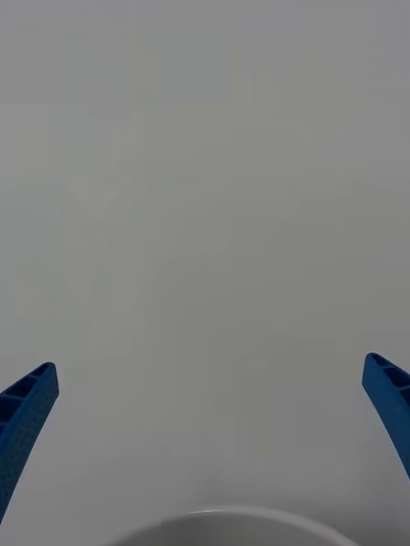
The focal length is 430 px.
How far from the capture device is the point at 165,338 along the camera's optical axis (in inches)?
10.79

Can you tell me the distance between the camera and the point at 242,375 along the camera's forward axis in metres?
0.256

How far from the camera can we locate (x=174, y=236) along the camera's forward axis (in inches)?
10.35

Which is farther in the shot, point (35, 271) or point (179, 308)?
point (35, 271)

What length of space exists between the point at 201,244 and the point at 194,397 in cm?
9.5

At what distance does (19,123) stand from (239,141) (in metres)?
0.163

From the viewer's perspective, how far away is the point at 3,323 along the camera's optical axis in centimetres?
33.1

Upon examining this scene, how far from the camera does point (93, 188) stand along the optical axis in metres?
0.280

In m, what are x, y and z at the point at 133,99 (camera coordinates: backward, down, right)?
(-0.268, -0.111, -0.046)

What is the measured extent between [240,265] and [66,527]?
0.770 feet

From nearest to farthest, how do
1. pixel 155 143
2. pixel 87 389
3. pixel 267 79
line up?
1. pixel 267 79
2. pixel 155 143
3. pixel 87 389

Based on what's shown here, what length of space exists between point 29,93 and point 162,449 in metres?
0.260

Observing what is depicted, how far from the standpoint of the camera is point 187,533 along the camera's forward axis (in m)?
0.250

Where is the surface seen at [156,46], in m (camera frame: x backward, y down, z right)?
(-0.262, -0.143, -0.030)

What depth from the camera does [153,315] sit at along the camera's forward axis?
0.275 metres

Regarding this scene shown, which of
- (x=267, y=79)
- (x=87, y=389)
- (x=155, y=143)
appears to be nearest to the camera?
(x=267, y=79)

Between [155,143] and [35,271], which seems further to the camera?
[35,271]

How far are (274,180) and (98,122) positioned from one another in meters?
0.123

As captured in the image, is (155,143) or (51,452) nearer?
(155,143)

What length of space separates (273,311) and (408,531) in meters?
0.134

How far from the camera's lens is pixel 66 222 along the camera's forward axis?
0.294 m

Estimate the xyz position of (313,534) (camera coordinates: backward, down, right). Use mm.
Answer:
(-229, 135, 56)

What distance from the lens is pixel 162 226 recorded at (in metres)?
0.265
